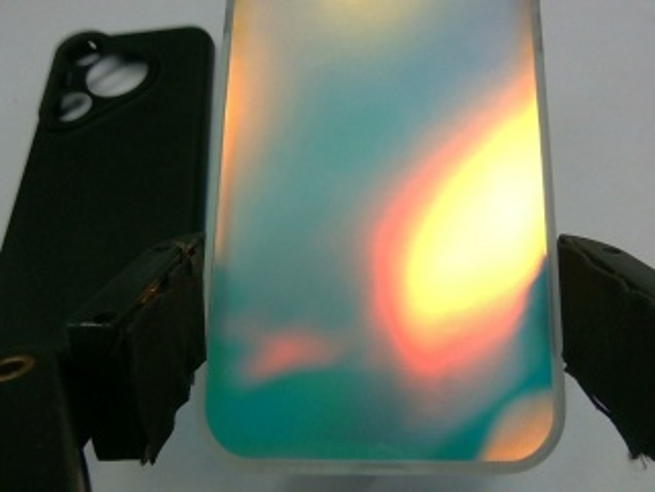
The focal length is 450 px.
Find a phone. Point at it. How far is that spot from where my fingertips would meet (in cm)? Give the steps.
Where the fingertips would meet: at (375, 276), depth ≈ 11.4 cm
Phone: at (383, 359), depth ≈ 8.5 cm
Forward = object depth − fingertip depth = 8.5 − 11.4 = -2.9 cm
Right of the fingertips ≈ -0.1 cm
Down from the fingertips ≈ 1.4 cm
Total distance = √(forward² + right² + down²) = √((-2.9)² + (-0.1)² + 1.4²) = 3.2 cm
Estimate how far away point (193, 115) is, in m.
0.19
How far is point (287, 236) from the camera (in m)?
0.09
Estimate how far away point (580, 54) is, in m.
0.21
